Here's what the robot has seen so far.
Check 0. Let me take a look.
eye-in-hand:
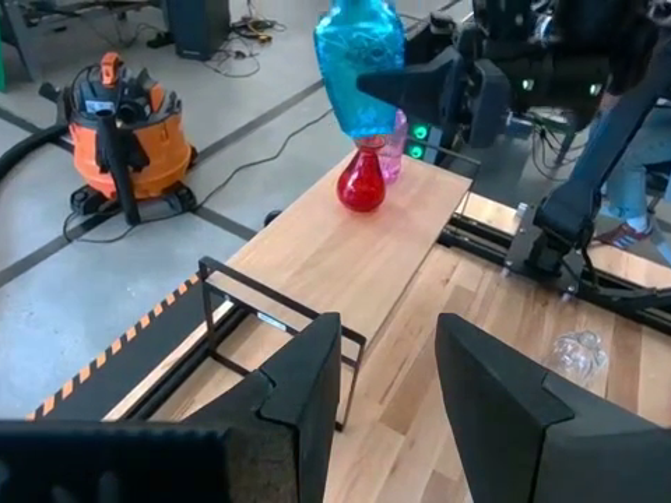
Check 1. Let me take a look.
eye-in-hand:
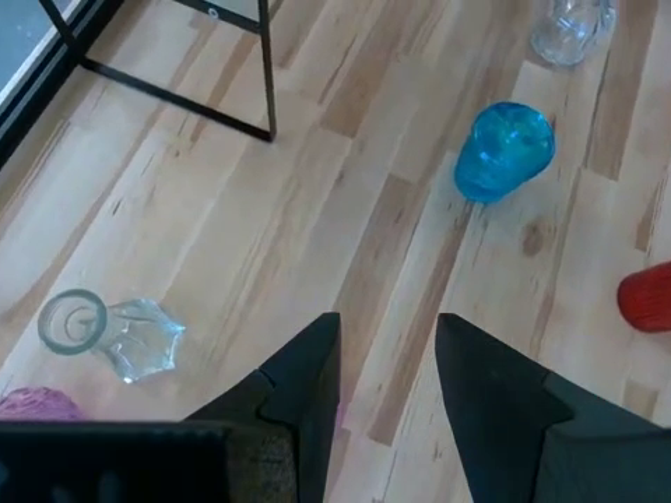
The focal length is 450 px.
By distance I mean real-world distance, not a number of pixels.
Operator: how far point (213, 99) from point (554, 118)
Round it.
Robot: Around 35 centimeters.
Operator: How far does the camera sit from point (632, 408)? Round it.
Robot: Around 39 centimeters.
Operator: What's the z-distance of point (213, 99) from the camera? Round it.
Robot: Maybe 45 centimeters.
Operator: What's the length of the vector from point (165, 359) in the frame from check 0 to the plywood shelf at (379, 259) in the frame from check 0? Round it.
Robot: Around 31 centimeters.
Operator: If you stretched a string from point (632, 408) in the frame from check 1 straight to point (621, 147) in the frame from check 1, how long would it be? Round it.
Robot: It comes to 27 centimeters.
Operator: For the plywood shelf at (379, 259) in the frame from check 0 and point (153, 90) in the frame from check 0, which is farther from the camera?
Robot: Point (153, 90) in the frame from check 0, I'd say.
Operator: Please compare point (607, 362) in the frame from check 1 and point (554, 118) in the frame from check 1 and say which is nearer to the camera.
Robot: Point (607, 362) in the frame from check 1 is nearer the lens.
